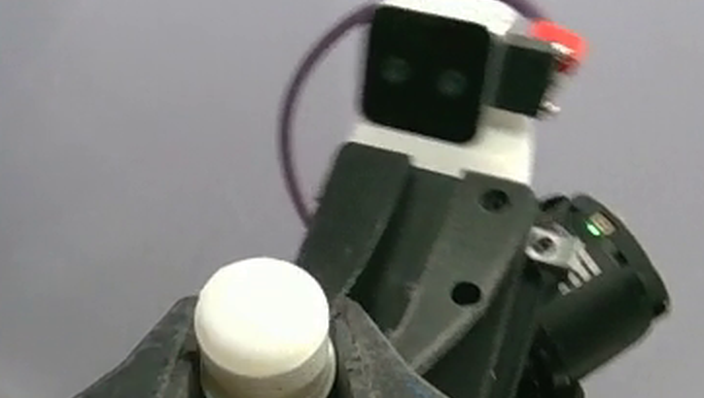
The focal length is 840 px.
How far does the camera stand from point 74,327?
85.7 cm

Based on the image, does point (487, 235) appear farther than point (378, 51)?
No

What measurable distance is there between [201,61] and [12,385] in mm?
412

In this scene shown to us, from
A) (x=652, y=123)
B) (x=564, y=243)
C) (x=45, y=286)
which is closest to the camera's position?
(x=564, y=243)

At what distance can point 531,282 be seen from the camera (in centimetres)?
24.8

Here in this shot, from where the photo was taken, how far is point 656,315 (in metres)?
0.321

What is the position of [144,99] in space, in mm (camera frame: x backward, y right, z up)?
(-790, -198, 94)

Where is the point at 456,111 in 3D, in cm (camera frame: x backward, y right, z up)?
(-26.8, 3.2, 2.7)

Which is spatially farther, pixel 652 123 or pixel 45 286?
pixel 45 286

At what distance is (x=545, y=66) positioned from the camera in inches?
10.43

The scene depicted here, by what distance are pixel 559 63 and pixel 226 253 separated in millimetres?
588

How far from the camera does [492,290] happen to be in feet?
0.709

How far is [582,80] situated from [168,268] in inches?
16.83

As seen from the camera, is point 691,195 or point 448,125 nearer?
point 448,125

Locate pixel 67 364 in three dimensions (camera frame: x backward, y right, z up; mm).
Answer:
(-868, -303, -176)

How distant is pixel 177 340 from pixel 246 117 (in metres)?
0.676

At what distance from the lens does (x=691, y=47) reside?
736 millimetres

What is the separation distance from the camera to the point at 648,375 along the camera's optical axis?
831mm

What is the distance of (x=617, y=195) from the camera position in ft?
2.558

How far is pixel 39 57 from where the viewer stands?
0.793m

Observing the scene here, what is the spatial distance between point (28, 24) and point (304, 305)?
0.763m

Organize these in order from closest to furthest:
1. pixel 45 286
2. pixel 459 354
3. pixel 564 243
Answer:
pixel 459 354
pixel 564 243
pixel 45 286

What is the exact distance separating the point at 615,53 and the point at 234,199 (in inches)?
14.39
